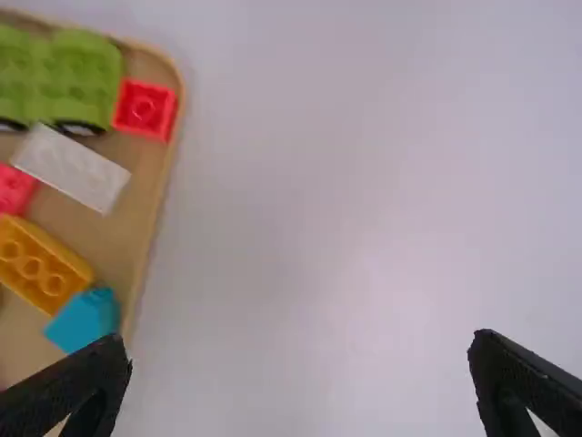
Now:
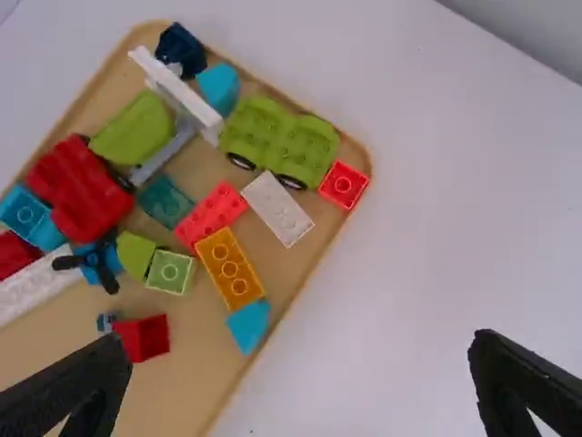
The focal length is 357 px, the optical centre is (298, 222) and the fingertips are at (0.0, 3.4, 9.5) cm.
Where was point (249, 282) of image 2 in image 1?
[64, 274]
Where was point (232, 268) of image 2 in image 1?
[34, 264]
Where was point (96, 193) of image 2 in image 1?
out of view
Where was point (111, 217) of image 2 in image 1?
out of view
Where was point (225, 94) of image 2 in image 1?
out of view
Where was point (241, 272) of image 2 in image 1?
[49, 265]
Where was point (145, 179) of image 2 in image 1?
out of view
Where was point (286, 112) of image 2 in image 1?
[32, 36]
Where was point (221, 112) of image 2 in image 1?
out of view
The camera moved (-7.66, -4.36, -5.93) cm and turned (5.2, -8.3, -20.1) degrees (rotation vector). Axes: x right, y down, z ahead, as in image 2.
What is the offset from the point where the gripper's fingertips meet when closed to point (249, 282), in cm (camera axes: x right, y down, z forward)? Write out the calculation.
In image 1: (64, 274)
Lens distortion: small
Without the rotation = (64, 274) rotated by (-5.2, 8.3, 20.1) degrees = (121, 232)
Shift in x = 121 - 249 = -128 px
Pixels from centre = 121 - 298 = -177 px
Depth = (focal length × move right - pixels from centre × move ahead) / shift = (357 × (-7.66) - (-177) × (-5.93)) / (-128) = (-2734.62 - 1049.61) / (-128) = -3784.23 / (-128) = 29.6 cm
Right of the camera = (x - centre x) × depth / focal length = (249 - 298) × 29.6 / 357 = -4.1 cm
Down from the camera = (y - centre y) × depth / focal length = (282 - 222) × 29.6 / 357 = 5.0 cm
Offset = (right, down, depth) - fingertips = (-4.1, 5.0, 29.6) - (0.0, 3.4, 9.5) = (-4.1, 1.6, 20.1) cm
Would the fingertips close on that exact spot? no
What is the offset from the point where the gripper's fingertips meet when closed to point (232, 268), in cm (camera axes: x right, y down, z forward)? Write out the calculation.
In image 1: (34, 264)
Lens distortion: small
Without the rotation = (34, 264) rotated by (-5.2, 8.3, 20.1) degrees = (101, 214)
Shift in x = 101 - 232 = -131 px
Pixels from centre = 101 - 298 = -197 px
Depth = (focal length × move right - pixels from centre × move ahead) / shift = (357 × (-7.66) - (-197) × (-5.93)) / (-131) = (-2734.62 - 1168.21) / (-131) = -3902.83 / (-131) = 29.8 cm
Right of the camera = (x - centre x) × depth / focal length = (232 - 298) × 29.8 / 357 = -5.5 cm
Down from the camera = (y - centre y) × depth / focal length = (268 - 222) × 29.8 / 357 = 3.8 cm
Offset = (right, down, depth) - fingertips = (-5.5, 3.8, 29.8) - (0.0, 3.4, 9.5) = (-5.5, 0.4, 20.3) cm
Would the fingertips close on that exact spot? no
